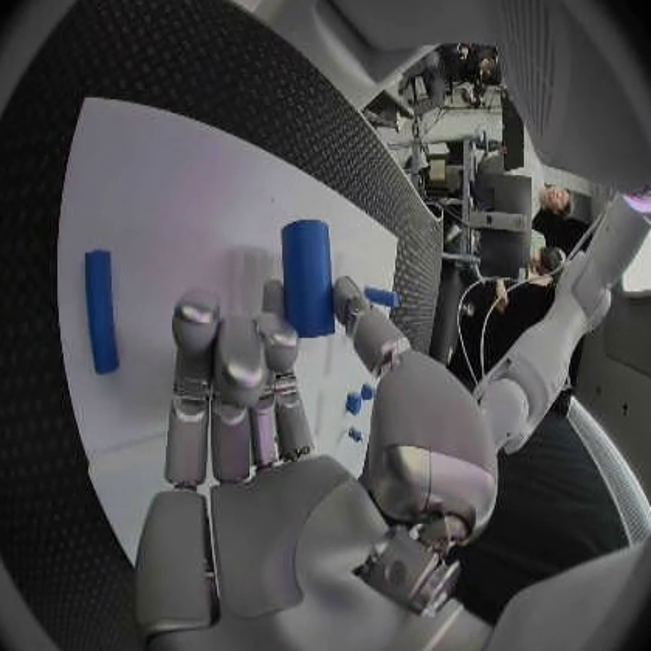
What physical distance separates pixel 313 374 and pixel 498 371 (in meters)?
0.330

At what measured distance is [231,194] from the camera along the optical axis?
12.5cm

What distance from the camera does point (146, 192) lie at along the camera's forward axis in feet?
0.274

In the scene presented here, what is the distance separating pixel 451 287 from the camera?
1.230m

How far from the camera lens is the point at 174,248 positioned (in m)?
0.103

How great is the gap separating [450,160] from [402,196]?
4.402 ft

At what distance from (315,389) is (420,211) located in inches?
15.40

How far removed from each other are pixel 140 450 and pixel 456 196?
1725mm

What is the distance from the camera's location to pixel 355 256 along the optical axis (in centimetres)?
23.8

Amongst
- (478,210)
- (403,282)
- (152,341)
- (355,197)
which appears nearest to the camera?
(152,341)

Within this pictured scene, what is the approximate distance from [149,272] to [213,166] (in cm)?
6.8

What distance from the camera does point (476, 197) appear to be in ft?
3.370

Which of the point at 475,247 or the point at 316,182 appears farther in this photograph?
the point at 475,247

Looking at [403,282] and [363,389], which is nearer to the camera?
[363,389]

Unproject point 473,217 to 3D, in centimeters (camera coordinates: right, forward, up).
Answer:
(85.6, 97.5, 50.3)

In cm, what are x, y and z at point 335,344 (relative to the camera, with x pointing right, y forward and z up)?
(1.2, 23.2, -1.7)

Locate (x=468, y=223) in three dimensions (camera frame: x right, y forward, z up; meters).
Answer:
(0.821, 0.983, 0.470)

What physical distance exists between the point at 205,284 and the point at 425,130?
103.20 inches

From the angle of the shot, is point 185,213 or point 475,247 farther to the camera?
point 475,247

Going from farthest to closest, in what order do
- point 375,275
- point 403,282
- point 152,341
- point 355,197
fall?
point 403,282 → point 375,275 → point 355,197 → point 152,341

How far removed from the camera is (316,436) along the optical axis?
0.240 metres

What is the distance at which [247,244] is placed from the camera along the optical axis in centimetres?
14.1

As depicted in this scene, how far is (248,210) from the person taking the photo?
0.137m
